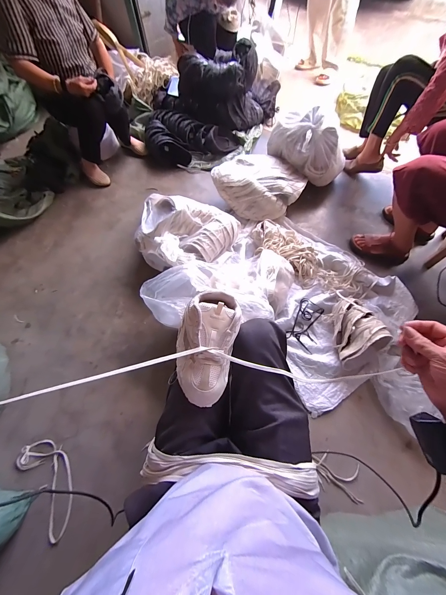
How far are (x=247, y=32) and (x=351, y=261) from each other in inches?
88.74

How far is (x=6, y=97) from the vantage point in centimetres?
145.9

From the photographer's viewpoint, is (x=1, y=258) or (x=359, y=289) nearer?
(x=359, y=289)

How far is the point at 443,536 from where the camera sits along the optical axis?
1.992 feet

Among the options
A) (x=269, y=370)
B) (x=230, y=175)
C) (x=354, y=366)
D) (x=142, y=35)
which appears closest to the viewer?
(x=269, y=370)

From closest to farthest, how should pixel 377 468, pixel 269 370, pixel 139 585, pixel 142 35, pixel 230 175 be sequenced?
pixel 139 585, pixel 269 370, pixel 377 468, pixel 230 175, pixel 142 35

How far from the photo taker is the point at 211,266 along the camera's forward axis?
3.073 ft

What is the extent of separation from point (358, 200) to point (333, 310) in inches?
29.39

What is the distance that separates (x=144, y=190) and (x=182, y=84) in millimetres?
769

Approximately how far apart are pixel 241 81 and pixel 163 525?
1.882m

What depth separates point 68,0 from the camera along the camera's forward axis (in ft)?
3.517

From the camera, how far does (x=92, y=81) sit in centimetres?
108.2

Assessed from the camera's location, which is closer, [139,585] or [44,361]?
[139,585]

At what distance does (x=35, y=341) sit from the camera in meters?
1.052

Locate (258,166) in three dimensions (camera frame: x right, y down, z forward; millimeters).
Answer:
(184, -683, 1229)

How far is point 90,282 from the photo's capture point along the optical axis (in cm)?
119.7

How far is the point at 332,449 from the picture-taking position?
2.746 ft

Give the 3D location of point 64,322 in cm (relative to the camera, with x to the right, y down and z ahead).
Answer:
(-73.6, 11.4, 110.1)

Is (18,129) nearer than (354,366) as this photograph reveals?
No

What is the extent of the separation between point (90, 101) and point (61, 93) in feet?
0.398

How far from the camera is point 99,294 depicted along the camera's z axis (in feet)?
3.788

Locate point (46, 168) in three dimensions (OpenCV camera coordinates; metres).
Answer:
(-1.062, -0.778, 1.424)

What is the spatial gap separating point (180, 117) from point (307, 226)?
1.052m
